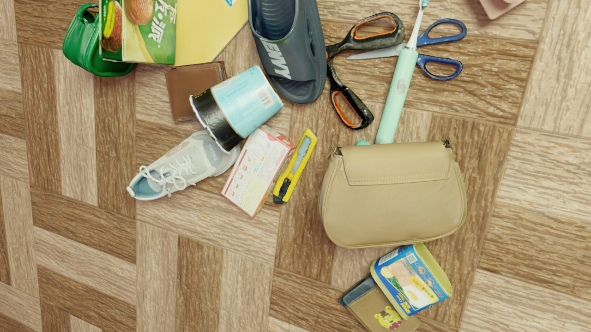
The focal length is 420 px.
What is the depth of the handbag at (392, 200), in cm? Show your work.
Opposite edges: (318, 194), (466, 194)
Physical size across the line of sight ≈ 20.9 cm
Size in the image = 466 − 318 = 148 px
Distance = focal length × physical size ÷ size in the image = 420 × 20.9 ÷ 148 = 59.3 cm
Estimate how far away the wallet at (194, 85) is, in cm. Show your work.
Opposite edges: (167, 87), (227, 78)
Physical size across the line of sight ≈ 10.8 cm
Size in the image = √((227 − 167)² + (87 − 78)²) = 61 px
Distance = focal length × physical size ÷ size in the image = 420 × 10.8 ÷ 61 = 74.4 cm
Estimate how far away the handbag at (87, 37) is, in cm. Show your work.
Opposite edges: (81, 6), (125, 75)
Physical size across the line of sight ≈ 14.4 cm
Size in the image = √((125 − 81)² + (75 − 6)²) = 82 px
Distance = focal length × physical size ÷ size in the image = 420 × 14.4 ÷ 82 = 73.8 cm
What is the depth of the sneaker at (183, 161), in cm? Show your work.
Opposite edges: (128, 193), (239, 145)
Physical size across the line of sight ≈ 22.0 cm
Size in the image = √((239 − 128)² + (193 − 145)²) = 121 px
Distance = focal length × physical size ÷ size in the image = 420 × 22.0 ÷ 121 = 76.4 cm
